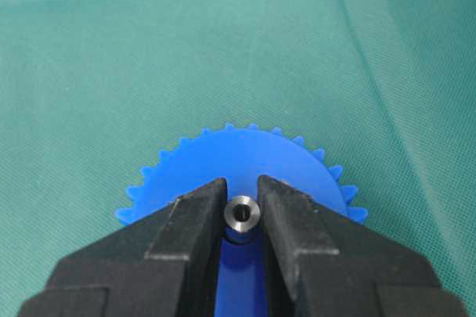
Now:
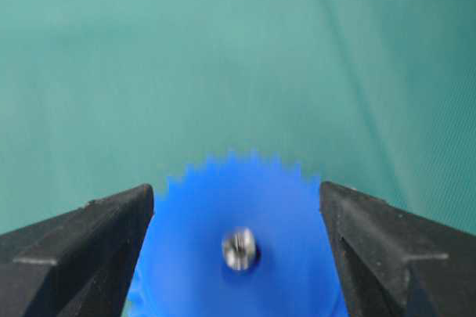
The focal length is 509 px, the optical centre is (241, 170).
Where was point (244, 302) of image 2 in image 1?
[239, 285]
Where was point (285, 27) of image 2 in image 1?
out of view
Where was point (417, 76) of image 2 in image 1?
[425, 44]
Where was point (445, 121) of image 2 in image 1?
[454, 93]
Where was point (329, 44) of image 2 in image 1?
[331, 10]
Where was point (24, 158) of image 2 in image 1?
[4, 132]
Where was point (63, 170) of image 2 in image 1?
[45, 144]
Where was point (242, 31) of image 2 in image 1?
out of view
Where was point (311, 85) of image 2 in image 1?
[312, 54]
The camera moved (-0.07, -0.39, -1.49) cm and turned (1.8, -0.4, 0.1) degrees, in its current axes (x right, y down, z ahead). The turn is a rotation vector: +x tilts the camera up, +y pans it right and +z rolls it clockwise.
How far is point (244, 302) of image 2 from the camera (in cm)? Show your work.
Same point in image 1: (239, 285)
Lens distortion: small
Corrected for the turn = (239, 285) rotated by (-1.8, 0.4, -0.1) degrees = (243, 302)
Shift in x = 243 - 244 = -1 px, too small to triangulate
Depth ≈ 15.9 cm
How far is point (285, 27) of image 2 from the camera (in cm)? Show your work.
Same point in image 1: out of view, so can't triangulate
Depth ≈ 25.6 cm
